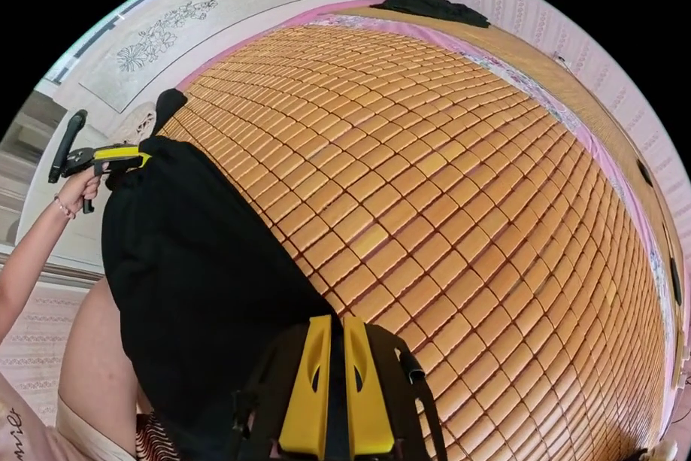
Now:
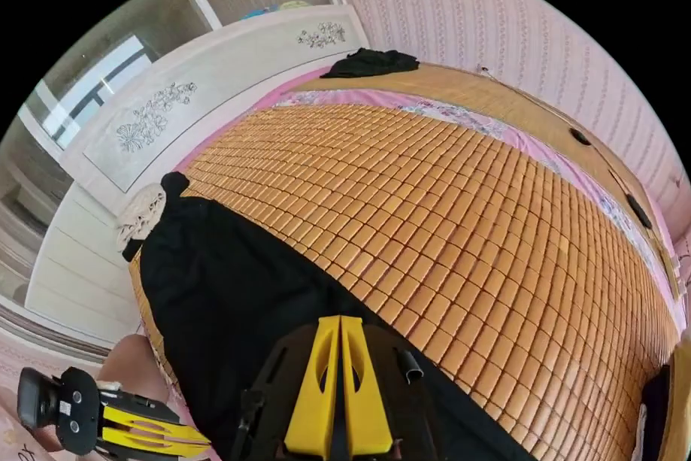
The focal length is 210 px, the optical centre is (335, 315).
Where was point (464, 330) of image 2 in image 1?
[474, 366]
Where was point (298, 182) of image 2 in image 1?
[310, 107]
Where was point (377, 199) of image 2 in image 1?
[412, 151]
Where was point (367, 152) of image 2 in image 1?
[411, 88]
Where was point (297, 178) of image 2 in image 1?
[310, 102]
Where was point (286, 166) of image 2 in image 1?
[301, 86]
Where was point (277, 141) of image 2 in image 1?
[299, 57]
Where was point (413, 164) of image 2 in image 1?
[470, 120]
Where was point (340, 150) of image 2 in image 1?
[376, 78]
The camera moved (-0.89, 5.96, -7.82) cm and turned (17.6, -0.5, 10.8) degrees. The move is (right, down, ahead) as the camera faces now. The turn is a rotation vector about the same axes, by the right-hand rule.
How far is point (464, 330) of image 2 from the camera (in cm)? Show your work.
Same point in image 1: (474, 366)
Lens distortion: too large to triangulate
Depth by eye ≈ 24.5 cm
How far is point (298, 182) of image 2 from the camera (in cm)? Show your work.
Same point in image 1: (310, 107)
Lens distortion: too large to triangulate
Depth by eye ≈ 39.8 cm
